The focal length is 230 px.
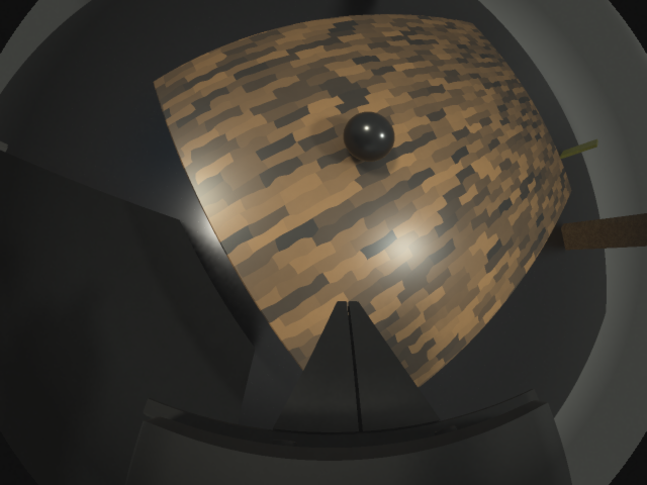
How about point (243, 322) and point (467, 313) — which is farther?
point (243, 322)

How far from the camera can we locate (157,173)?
3.007ft

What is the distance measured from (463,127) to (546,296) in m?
2.18

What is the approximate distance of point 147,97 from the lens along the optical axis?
2.960 ft

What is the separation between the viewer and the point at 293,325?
11.00 inches

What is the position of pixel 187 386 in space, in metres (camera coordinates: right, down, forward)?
(-0.297, 0.315, 0.380)

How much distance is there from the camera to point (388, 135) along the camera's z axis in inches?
9.78

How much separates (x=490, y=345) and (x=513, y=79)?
1578 millimetres

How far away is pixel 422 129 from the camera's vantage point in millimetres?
329

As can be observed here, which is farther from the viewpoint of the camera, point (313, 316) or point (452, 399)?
point (452, 399)

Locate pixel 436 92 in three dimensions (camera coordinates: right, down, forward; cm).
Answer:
(21.5, -28.6, 34.4)

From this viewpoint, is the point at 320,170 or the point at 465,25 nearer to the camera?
the point at 320,170

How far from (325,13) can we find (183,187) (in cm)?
159.9

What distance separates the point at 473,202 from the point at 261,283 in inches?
14.27

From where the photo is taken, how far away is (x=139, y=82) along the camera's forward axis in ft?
2.91

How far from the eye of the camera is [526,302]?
1318 mm

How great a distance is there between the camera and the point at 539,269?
136.9cm
